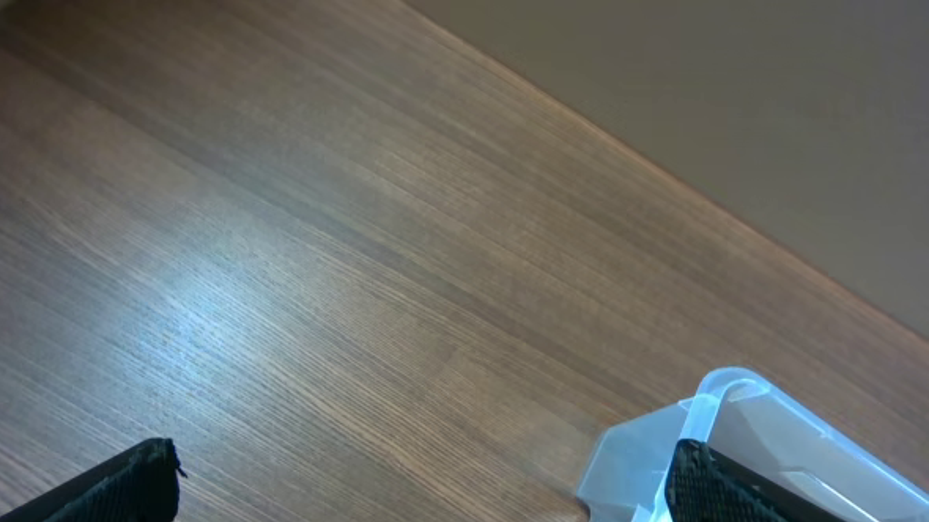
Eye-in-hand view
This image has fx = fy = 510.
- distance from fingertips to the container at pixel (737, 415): 28.8 cm
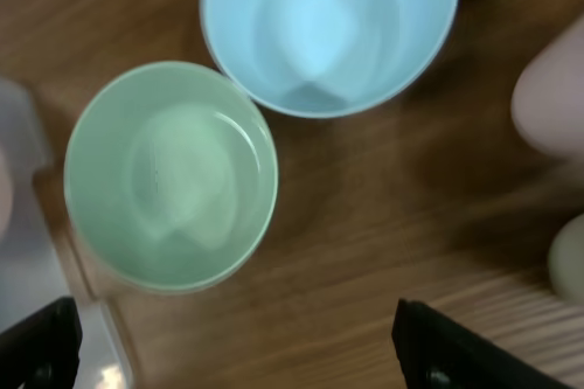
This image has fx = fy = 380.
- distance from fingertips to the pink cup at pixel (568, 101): 15.3 cm
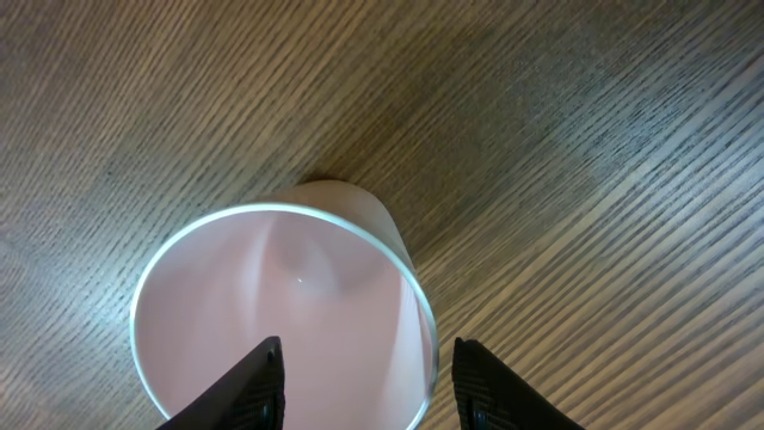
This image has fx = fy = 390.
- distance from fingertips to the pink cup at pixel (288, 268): 8.5 cm
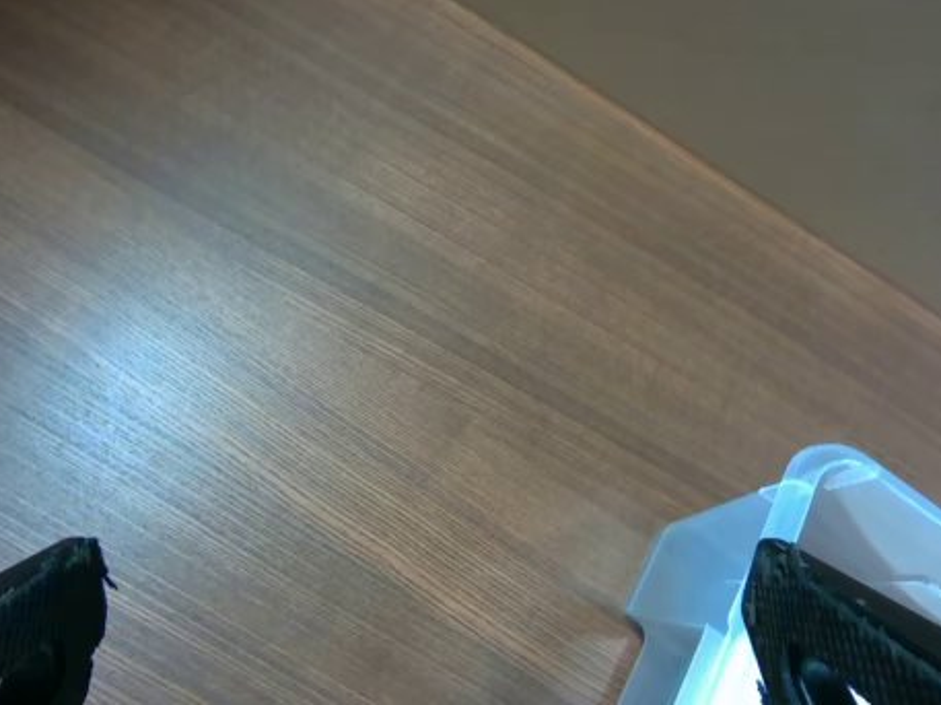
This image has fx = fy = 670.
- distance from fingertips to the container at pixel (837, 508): 28.8 cm
